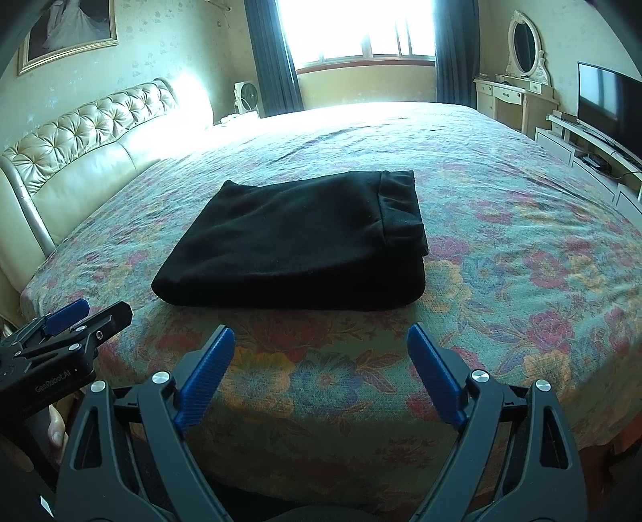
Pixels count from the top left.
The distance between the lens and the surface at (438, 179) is 41.2 cm.
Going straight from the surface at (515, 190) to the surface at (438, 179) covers 16.5 cm.
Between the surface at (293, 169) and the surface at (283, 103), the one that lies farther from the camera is the surface at (283, 103).
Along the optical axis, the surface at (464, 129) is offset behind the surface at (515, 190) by 36.6 cm.
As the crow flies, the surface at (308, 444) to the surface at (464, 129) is 100.8 cm.
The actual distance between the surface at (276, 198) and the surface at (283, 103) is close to 292.8 cm.
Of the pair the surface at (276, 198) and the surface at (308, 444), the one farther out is the surface at (276, 198).
